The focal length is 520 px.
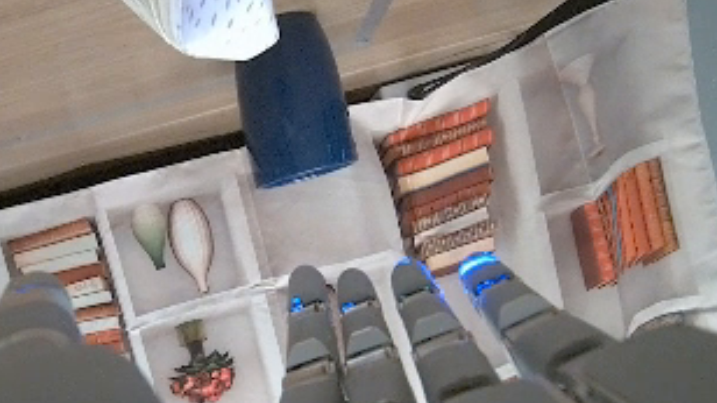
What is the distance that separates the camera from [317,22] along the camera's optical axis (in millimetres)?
409

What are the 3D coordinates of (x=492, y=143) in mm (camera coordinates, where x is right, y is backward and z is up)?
(169, -767, 65)

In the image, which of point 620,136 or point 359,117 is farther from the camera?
point 620,136

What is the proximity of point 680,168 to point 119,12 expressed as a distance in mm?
757

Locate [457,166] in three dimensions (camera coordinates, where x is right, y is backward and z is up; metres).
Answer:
(0.124, -0.754, 0.038)

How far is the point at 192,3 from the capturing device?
20.3cm

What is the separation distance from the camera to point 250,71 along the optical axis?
0.386 meters

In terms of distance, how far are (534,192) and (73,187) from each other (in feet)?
2.093

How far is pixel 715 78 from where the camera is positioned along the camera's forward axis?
1.681m

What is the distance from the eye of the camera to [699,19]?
1.669m

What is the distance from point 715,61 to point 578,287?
3.936 ft

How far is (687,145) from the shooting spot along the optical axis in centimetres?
80.3

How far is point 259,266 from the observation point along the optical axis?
0.719 m

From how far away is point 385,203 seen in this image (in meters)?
0.697

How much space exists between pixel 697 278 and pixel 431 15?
55.3cm

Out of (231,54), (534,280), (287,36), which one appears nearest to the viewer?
(231,54)

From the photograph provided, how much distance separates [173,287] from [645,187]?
66.1cm

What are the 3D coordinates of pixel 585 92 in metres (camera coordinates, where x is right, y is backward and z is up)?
(0.264, -0.732, 0.114)

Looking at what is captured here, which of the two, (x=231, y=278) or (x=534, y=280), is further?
(x=534, y=280)

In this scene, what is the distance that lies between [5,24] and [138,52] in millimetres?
101

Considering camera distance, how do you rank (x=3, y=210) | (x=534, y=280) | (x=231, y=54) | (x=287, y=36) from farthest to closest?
1. (x=534, y=280)
2. (x=3, y=210)
3. (x=287, y=36)
4. (x=231, y=54)

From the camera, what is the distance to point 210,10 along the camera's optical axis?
215 mm

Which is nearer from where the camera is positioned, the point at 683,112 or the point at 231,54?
the point at 231,54
